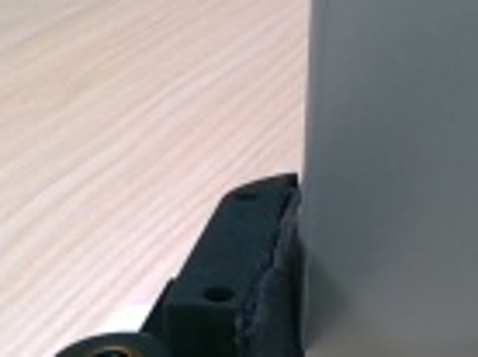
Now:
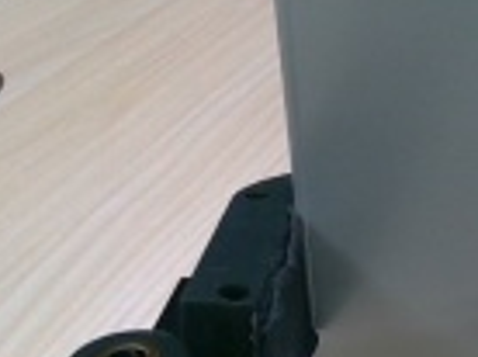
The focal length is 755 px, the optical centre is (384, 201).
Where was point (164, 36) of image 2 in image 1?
[130, 17]
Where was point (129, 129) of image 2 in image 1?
[87, 108]
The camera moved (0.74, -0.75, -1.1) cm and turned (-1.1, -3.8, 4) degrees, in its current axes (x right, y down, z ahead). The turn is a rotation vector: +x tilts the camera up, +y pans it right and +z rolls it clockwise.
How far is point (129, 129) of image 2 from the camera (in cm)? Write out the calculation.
Same point in image 1: (87, 108)
Lens distortion: small
With the camera's turn undone = (87, 108) rotated by (1.1, 3.8, -4) degrees = (137, 114)
Shift in y = 114 − 129 = -15 px
Pixels from centre = 114 − 201 = -87 px
Depth = (focal length × move down − pixels from centre × move ahead) ÷ shift = (755 × (-0.75) − (-87) × (-1.1)) ÷ (-15) = (-566.25 − 95.7) ÷ (-15) = -661.95 ÷ (-15) = 44.1 cm
